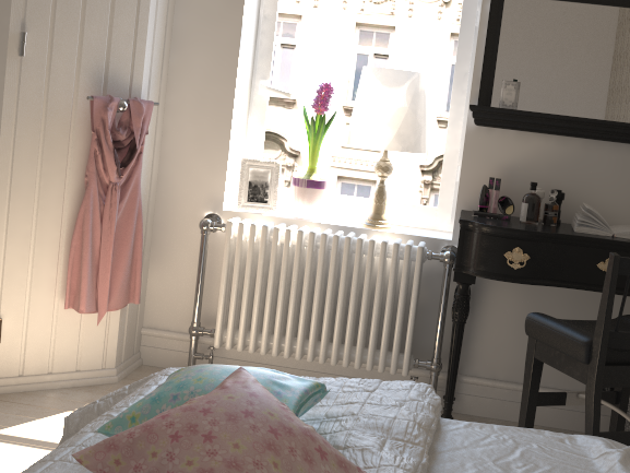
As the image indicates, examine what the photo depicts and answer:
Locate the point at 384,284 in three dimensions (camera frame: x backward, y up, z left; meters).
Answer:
(-3.88, -0.19, -0.28)

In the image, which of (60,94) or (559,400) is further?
(60,94)

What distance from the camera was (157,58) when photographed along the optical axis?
3.82 m

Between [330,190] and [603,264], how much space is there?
4.17 ft

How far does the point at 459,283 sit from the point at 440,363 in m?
0.43

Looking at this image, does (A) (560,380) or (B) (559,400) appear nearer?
(B) (559,400)

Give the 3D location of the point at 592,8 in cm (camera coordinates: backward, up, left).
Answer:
(-364, 88, -107)

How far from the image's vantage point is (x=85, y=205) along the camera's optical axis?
3.59 meters

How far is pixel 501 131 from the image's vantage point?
3.76m

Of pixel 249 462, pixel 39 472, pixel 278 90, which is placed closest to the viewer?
pixel 249 462

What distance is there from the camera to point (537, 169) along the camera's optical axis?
3.76 metres

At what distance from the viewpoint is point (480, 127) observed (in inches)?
149

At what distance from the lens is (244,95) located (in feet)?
13.4

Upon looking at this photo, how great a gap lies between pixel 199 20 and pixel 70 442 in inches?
94.1

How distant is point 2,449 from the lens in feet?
10.2

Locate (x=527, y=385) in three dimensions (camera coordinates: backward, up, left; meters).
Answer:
(-3.14, -0.48, -0.70)

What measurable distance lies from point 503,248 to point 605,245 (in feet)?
1.19

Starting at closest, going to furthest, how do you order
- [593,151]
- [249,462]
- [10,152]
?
[249,462]
[10,152]
[593,151]

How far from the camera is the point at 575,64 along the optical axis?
145 inches

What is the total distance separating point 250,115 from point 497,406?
1.61 metres

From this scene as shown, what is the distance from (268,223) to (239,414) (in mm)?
2242

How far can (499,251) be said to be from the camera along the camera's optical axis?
3.40m

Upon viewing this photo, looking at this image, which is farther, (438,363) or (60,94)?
(438,363)
